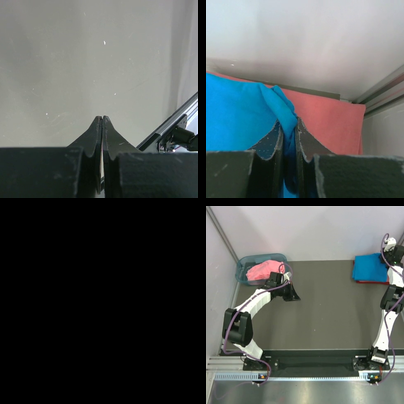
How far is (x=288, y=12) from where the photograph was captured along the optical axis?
144 mm

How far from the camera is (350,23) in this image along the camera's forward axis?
5.92 inches

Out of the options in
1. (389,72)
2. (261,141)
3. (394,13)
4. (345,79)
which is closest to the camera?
(261,141)

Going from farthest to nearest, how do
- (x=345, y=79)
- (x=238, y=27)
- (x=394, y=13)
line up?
(x=345, y=79)
(x=238, y=27)
(x=394, y=13)

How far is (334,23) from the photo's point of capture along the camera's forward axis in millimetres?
152

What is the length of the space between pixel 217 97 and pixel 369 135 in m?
0.240

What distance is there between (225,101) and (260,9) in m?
0.108

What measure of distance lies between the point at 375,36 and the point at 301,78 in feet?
0.395

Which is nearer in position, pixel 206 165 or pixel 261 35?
pixel 206 165

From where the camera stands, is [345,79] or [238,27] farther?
[345,79]

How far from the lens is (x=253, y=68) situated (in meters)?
0.238

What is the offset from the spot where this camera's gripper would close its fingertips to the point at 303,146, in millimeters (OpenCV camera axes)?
(12, 4, -62)

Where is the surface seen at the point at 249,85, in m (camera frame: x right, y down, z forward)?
(-0.061, -0.014, 0.176)

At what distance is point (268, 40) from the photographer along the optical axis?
18.1cm

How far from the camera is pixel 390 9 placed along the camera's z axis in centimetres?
13.5

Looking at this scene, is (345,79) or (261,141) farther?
(345,79)

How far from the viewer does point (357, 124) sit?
22.6 centimetres

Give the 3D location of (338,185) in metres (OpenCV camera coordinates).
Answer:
(0.006, 0.016, 0.031)

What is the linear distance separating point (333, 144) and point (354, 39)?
13.0 cm

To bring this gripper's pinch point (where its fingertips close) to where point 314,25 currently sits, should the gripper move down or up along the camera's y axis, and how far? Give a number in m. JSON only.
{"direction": "up", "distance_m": 0.092}

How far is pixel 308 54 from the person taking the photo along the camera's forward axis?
19.7 cm

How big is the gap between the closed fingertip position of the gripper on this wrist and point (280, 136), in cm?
4.7

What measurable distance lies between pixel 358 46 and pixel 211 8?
0.497ft

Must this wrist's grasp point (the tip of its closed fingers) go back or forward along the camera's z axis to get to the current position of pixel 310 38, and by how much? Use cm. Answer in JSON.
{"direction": "forward", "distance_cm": 2.4}

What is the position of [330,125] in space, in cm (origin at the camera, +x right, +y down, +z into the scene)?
(3.4, 3.6, 22.2)

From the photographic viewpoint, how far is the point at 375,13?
0.139 m

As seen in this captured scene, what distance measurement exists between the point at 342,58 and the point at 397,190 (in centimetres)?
18.2
